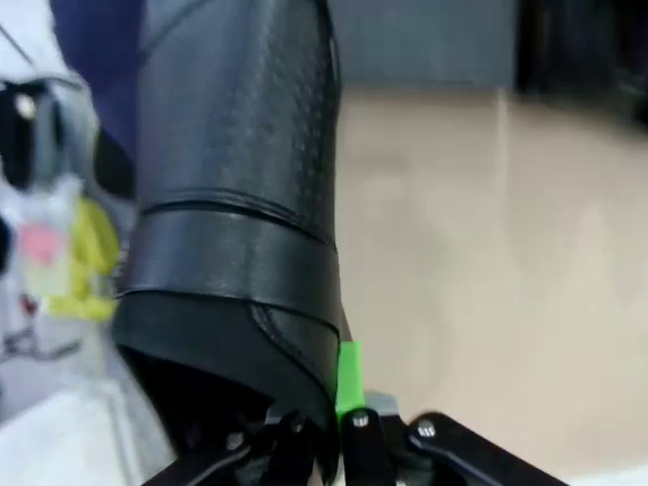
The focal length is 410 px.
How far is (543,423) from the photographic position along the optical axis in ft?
1.17

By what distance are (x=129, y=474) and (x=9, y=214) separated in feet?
3.59

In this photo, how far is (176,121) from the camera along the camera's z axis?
0.363 ft

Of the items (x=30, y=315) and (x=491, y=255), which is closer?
(x=491, y=255)

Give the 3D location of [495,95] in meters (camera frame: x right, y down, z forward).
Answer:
(0.157, -0.137, 0.341)

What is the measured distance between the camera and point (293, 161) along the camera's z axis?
11.2 cm

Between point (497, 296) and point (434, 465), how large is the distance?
297 millimetres

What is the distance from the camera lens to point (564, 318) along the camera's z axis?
34.7 centimetres

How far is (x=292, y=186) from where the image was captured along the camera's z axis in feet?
0.36

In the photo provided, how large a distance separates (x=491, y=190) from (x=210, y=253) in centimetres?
31.2

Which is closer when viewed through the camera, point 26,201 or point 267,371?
point 267,371

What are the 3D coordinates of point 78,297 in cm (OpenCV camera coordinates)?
(-85.6, 18.3, 125.3)

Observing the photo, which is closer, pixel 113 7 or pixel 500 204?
pixel 500 204

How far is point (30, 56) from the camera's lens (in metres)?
1.34

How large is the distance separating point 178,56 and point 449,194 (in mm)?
288

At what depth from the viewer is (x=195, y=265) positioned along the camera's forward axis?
0.321 feet

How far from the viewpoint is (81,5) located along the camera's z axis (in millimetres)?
653

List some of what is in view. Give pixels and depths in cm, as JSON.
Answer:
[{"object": "shoe", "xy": [239, 205], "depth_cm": 10.4}]
